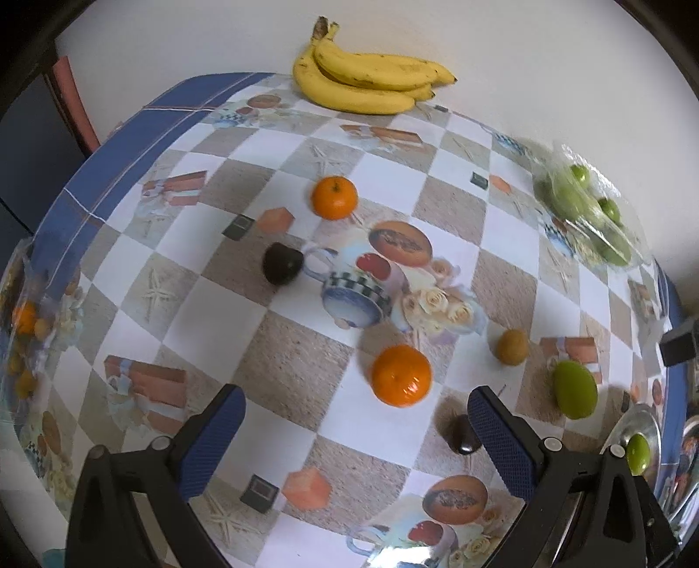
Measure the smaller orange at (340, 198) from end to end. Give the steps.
Physical size: about 3.7 cm
Edges: (309, 198), (358, 198)
Apparent size = 358 - 309 = 49 px
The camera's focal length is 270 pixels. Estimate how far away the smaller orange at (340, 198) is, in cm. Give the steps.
Distance = focal length * physical size / apparent size = 270 * 3.7 / 49 = 20.4 cm
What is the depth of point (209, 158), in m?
0.233
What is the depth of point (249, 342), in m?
0.173
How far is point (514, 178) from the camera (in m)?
0.262
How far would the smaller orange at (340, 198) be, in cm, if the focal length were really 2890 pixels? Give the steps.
Distance = focal length * physical size / apparent size = 2890 * 3.7 / 49 = 218.2 cm
